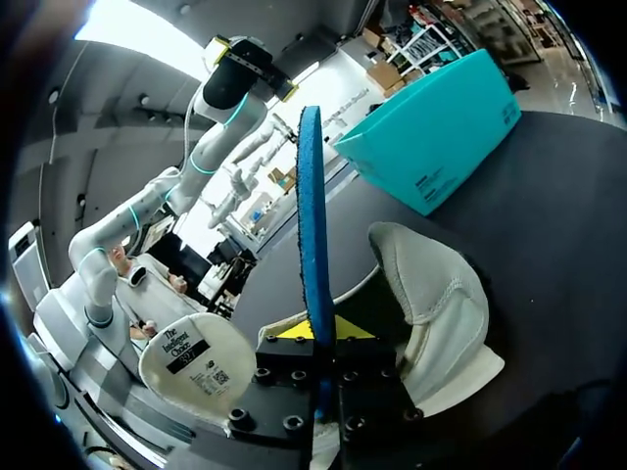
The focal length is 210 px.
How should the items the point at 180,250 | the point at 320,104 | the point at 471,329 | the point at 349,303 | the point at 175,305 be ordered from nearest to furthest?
the point at 471,329 → the point at 349,303 → the point at 175,305 → the point at 180,250 → the point at 320,104

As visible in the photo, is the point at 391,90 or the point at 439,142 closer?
the point at 439,142

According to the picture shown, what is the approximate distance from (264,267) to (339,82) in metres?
4.666

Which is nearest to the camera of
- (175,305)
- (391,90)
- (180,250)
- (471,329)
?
(471,329)

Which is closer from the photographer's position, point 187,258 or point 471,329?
point 471,329

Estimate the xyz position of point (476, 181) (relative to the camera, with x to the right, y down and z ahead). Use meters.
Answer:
(0.201, -0.080, 0.215)

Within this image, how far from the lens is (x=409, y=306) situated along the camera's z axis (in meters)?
0.092

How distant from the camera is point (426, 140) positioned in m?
0.210

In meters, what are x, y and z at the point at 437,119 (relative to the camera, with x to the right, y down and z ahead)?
(0.137, -0.152, 0.198)

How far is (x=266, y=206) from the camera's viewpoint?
14.854 feet

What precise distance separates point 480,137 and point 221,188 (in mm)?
5066

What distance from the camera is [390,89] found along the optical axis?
1.886 meters

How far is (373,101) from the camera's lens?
3662 mm

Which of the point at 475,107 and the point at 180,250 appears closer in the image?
the point at 475,107

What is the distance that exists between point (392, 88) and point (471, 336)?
2.683 metres

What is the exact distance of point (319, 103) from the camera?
12.596 ft

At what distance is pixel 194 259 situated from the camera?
8.177ft

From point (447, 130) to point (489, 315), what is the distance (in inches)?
8.70

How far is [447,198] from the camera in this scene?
0.246 m

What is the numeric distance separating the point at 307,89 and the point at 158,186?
455.9 centimetres

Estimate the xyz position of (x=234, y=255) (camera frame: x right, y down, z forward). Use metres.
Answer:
(-1.116, 0.166, 2.306)

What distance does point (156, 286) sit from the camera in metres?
0.935

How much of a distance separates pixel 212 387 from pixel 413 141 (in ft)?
0.980
